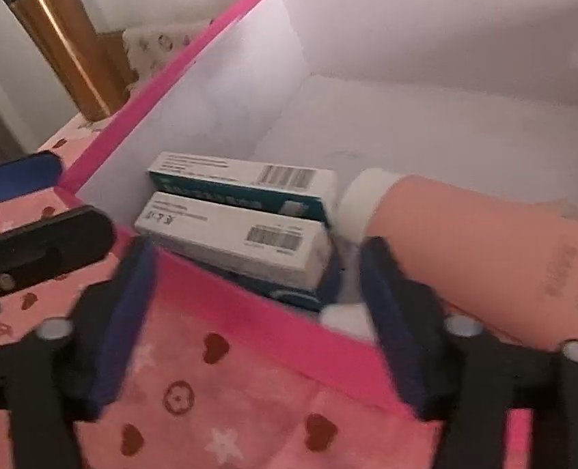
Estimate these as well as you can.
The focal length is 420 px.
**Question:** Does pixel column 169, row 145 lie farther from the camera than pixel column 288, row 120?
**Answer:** nope

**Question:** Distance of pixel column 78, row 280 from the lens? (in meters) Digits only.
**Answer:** 0.295

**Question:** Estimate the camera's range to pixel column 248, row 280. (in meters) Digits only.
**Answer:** 0.217

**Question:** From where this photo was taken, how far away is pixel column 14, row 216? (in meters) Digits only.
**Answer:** 0.366

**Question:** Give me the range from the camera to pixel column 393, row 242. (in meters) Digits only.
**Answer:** 0.175

